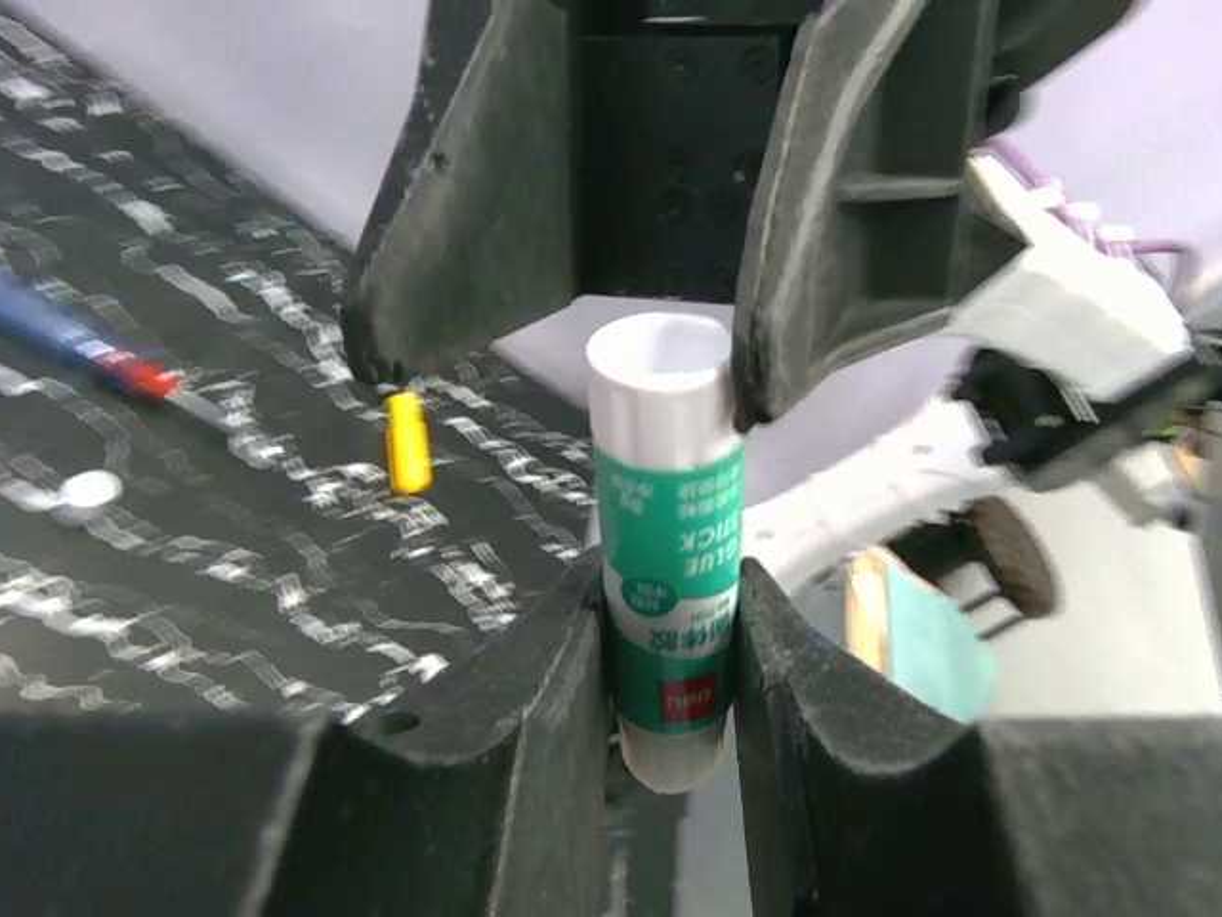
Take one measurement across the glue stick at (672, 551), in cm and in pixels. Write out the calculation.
True size ~ 1.8 cm
Edge pixels: (604, 557), (741, 546)
Size in pixels = sqrt((741 - 604)**2 + (557 - 546)**2) = 137 px
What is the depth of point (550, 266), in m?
0.15
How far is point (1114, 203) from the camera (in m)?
0.70
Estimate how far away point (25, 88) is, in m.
0.56
